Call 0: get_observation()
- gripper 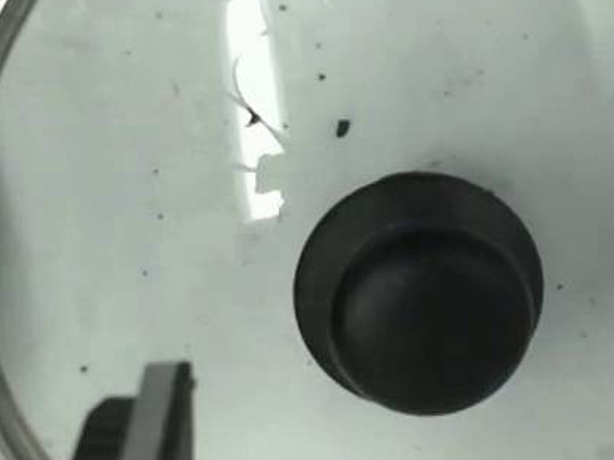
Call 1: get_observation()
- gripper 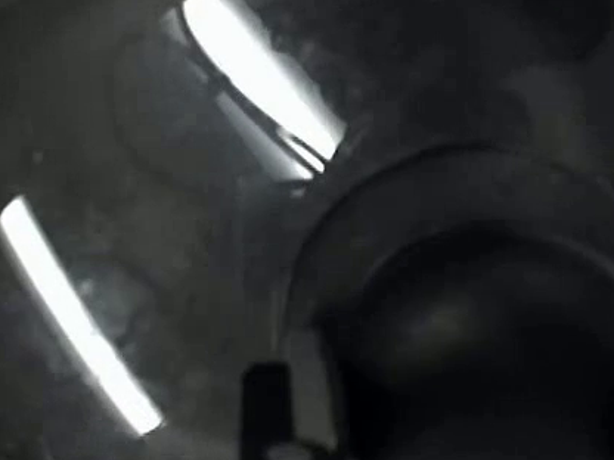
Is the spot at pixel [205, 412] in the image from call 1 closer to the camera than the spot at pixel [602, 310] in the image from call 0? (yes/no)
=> Yes
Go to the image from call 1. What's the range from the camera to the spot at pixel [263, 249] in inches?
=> 8.8
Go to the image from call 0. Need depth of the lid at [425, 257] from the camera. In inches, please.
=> 9.6
